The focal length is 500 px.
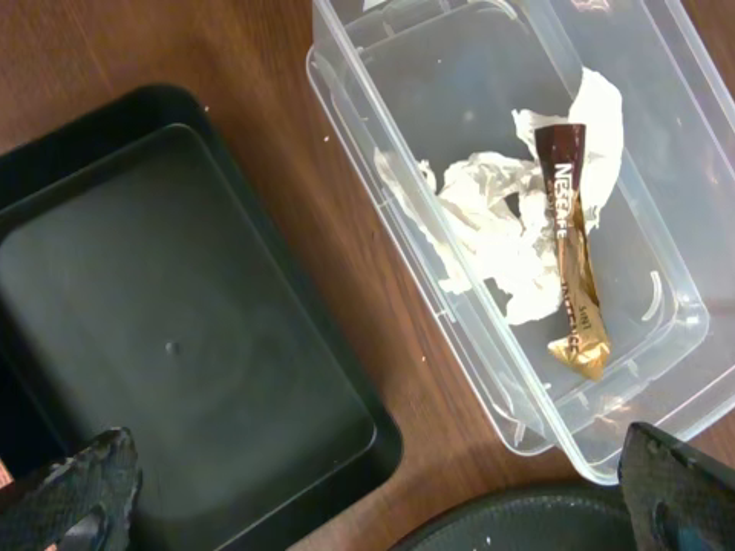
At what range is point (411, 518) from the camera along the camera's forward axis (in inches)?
13.21

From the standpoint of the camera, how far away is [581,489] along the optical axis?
34.7cm

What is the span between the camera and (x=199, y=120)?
1.035 feet

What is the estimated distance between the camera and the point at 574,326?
329 mm

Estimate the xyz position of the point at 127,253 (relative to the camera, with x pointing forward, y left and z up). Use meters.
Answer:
(0.318, 0.151, 0.014)

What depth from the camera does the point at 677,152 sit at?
322 millimetres

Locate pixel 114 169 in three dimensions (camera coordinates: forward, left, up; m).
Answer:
(0.321, 0.161, 0.068)

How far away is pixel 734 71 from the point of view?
1.304 feet

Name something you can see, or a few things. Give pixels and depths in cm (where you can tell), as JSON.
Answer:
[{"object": "clear plastic box", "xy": [660, 230]}, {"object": "brown wrapper", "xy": [565, 230], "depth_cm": 32.4}, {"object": "flat black tray", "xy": [155, 320], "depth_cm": 31.8}]

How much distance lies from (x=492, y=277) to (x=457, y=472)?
13.7 centimetres

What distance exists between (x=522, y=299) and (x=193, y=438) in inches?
9.15

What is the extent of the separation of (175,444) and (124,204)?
155mm

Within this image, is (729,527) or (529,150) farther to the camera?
(529,150)

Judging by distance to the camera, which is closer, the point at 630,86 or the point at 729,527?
the point at 729,527

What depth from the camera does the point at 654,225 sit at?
36.7 cm

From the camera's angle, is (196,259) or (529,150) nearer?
(196,259)

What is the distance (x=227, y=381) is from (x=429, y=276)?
0.150m

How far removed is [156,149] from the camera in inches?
12.79
